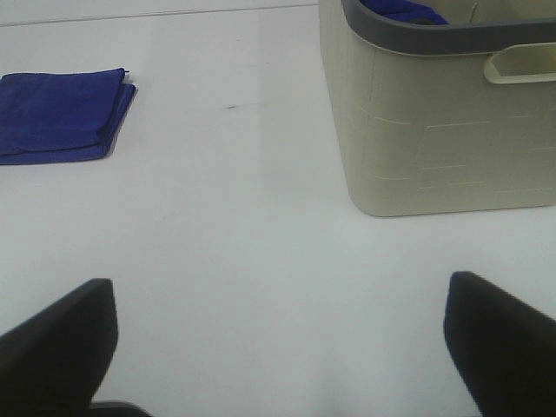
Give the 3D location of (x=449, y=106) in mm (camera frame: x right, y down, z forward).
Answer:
(118, -60, 301)

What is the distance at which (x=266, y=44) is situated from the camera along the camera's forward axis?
24.96 inches

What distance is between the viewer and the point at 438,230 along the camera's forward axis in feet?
1.36

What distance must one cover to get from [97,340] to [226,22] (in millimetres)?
649

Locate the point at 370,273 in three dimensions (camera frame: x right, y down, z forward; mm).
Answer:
(83, 72, 391)

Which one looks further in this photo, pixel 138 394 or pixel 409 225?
pixel 409 225

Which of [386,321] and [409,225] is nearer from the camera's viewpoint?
[386,321]

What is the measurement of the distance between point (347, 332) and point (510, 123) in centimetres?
20.3

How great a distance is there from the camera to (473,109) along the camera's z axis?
30.5 centimetres

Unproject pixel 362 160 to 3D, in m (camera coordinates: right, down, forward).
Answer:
(0.073, -0.029, 0.373)

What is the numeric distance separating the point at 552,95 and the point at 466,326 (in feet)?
0.83

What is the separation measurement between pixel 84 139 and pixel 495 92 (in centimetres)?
42.4

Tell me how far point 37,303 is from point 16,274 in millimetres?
43

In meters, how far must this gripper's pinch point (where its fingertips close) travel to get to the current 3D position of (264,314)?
0.26

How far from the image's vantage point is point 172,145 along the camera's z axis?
51.3 centimetres

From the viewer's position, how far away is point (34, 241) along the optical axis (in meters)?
0.44

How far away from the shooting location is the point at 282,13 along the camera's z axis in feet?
2.25

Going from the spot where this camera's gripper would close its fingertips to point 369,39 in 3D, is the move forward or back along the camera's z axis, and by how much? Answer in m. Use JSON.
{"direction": "forward", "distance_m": 0.147}

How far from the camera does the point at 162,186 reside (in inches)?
18.69

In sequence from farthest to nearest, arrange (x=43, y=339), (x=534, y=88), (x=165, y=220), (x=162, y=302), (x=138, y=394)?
1. (x=165, y=220)
2. (x=162, y=302)
3. (x=138, y=394)
4. (x=534, y=88)
5. (x=43, y=339)

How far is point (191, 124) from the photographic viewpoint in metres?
0.54

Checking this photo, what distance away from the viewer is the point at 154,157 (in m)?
0.50

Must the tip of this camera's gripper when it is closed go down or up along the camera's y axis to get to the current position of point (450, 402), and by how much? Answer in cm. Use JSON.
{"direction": "down", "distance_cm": 12.2}

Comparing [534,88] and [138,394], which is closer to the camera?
[534,88]

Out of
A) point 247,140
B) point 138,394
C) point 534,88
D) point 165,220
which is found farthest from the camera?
point 247,140

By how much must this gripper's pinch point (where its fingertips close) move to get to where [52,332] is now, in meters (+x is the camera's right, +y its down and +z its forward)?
(-0.046, -0.003, -0.031)

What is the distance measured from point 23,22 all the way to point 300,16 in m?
0.45
